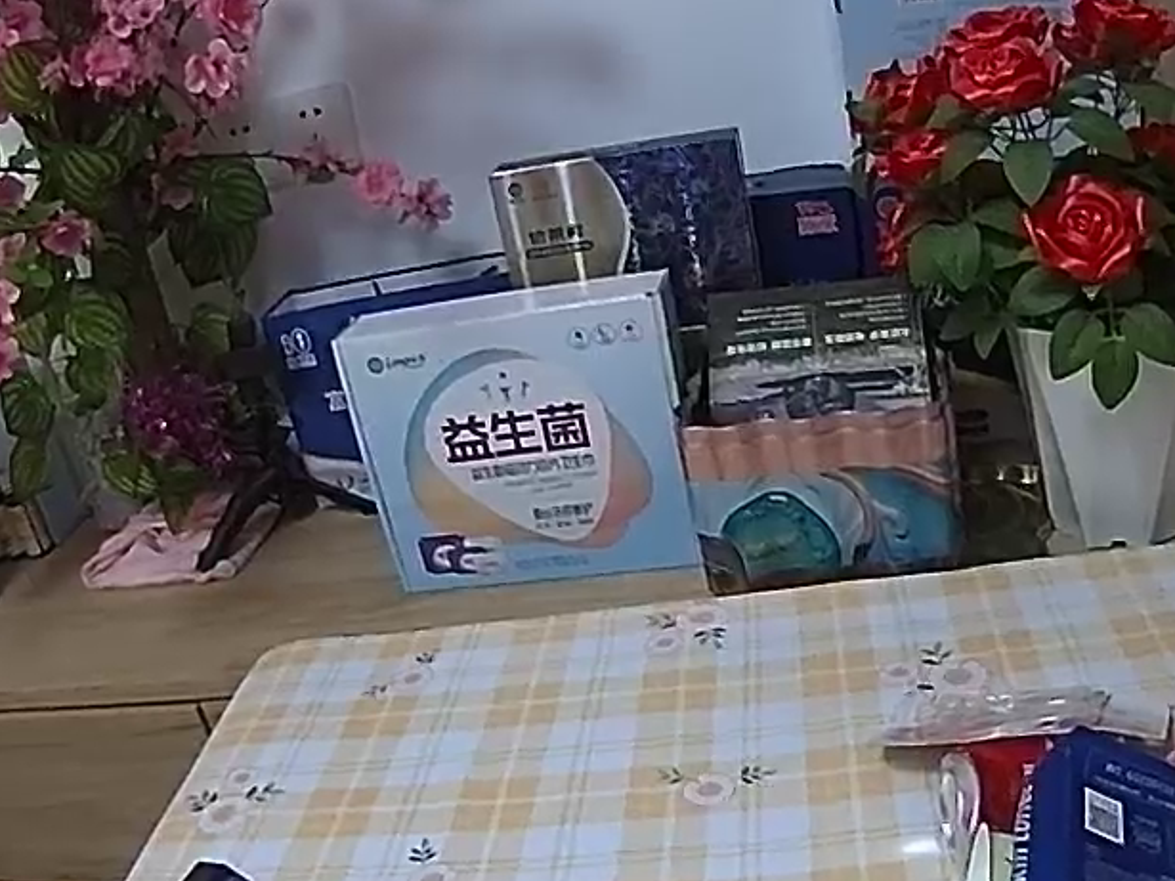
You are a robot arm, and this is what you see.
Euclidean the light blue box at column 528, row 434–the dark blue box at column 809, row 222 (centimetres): 31.7
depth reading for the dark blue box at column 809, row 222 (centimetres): 102.3
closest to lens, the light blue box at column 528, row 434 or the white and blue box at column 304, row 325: light blue box
